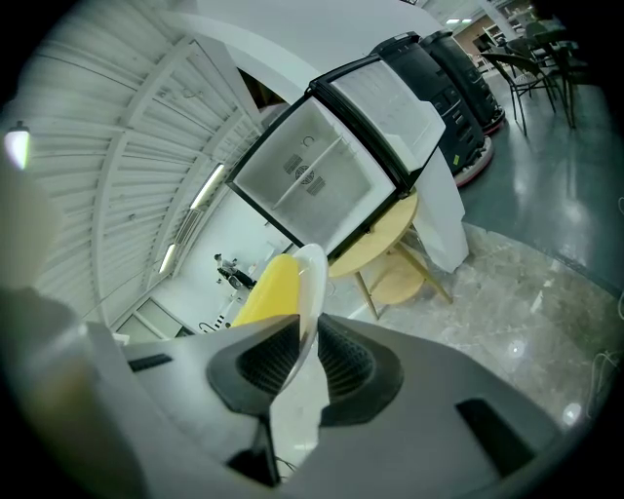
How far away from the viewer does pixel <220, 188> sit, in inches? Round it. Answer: 130
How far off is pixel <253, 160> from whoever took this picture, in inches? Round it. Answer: 16
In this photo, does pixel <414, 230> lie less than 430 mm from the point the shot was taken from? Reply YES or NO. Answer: NO
